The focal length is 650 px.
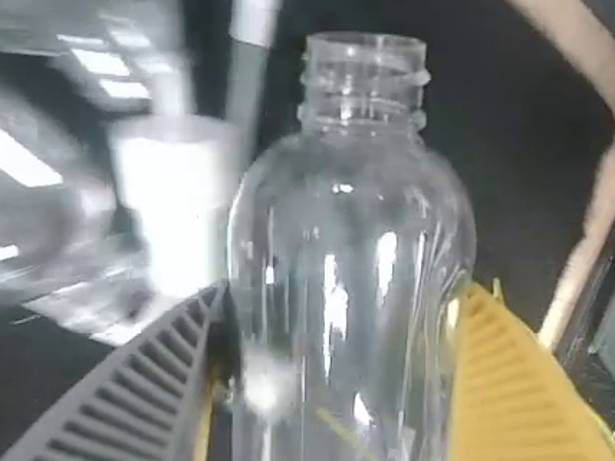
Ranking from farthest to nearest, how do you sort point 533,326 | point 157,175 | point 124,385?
point 533,326, point 157,175, point 124,385

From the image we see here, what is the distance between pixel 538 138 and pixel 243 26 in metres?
0.080

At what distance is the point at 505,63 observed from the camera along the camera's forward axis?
15.9 cm

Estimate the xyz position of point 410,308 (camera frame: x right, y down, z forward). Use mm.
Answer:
(19, 15, 124)

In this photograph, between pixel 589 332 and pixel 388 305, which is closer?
pixel 388 305

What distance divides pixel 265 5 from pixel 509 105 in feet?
0.215

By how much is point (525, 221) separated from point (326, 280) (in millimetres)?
78

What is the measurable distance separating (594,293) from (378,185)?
0.096 meters

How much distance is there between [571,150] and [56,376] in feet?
0.527

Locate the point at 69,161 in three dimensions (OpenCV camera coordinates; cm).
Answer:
(-6.0, -1.8, 16.8)

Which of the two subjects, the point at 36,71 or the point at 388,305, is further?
the point at 36,71

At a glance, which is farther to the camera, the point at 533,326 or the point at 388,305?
the point at 533,326

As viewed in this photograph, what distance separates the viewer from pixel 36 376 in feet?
0.658

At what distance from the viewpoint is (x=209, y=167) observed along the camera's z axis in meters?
0.152

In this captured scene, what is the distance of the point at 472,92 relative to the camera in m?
0.162

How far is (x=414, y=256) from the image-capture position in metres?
0.123

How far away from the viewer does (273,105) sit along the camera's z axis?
6.44 inches

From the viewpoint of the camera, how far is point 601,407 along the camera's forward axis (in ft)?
0.650

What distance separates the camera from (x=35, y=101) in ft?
0.533

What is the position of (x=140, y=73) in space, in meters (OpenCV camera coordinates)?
(-0.040, -0.038, 0.157)

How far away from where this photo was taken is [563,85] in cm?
16.1

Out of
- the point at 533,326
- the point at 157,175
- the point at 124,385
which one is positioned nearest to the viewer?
the point at 124,385

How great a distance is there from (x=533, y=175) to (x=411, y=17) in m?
0.053
